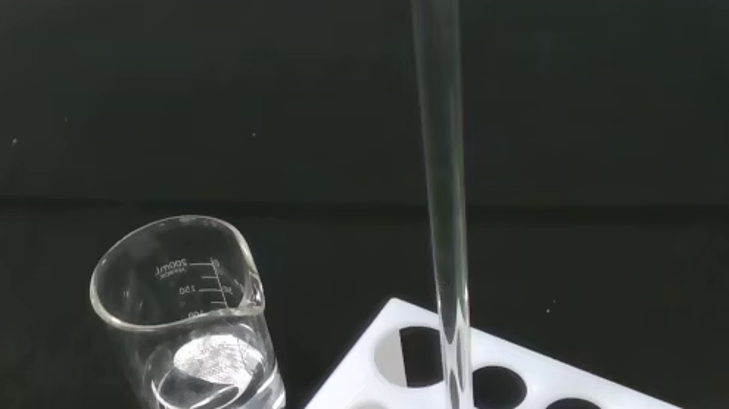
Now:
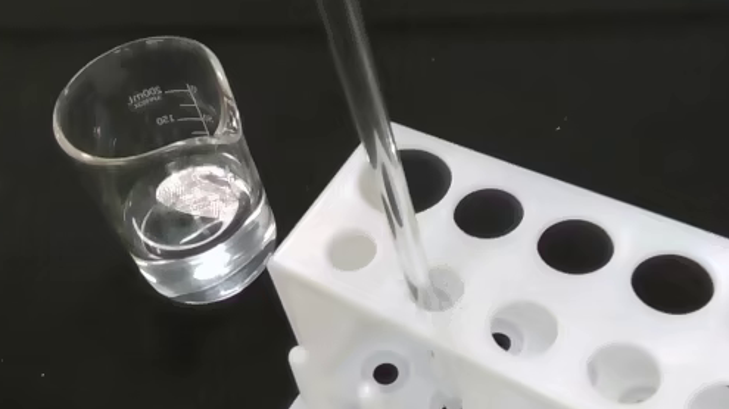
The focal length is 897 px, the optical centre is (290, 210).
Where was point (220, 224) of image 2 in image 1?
[234, 390]
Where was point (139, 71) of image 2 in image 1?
[169, 244]
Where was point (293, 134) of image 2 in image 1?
[301, 306]
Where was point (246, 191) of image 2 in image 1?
[260, 361]
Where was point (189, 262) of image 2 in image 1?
out of view
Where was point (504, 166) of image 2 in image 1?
[507, 346]
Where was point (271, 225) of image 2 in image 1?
[281, 394]
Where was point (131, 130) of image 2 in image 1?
[158, 298]
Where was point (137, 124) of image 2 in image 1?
[163, 292]
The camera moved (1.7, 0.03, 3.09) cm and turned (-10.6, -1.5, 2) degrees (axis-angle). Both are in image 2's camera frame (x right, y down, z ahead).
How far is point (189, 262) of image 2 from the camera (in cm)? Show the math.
In image 1: out of view, so can't triangulate
Estimated depth ≈ 37.3 cm
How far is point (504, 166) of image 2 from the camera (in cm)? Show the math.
In image 1: (507, 346)
Lens distortion: small
With the camera's turn undone = (507, 346) rotated by (10.6, 1.5, -2) degrees = (531, 171)
Parallax in x = 531 - 504 = 27 px
Pixels from centre = 531 - 290 = 241 px
Depth = (focal length · move right - pixels from centre · move ahead) / parallax = (897 · 1.7 - 241 · 3.09) / 27 = (1524.9 - 744.69) / 27 = 780.21 / 27 = 28.9 cm
